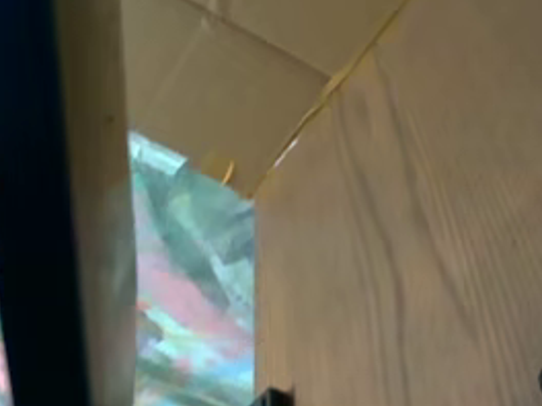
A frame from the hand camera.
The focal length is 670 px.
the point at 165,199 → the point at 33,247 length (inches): 35.1
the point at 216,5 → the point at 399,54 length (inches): 8.5
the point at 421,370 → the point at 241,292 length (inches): 23.6
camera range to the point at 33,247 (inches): 2.7
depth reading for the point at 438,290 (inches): 19.6
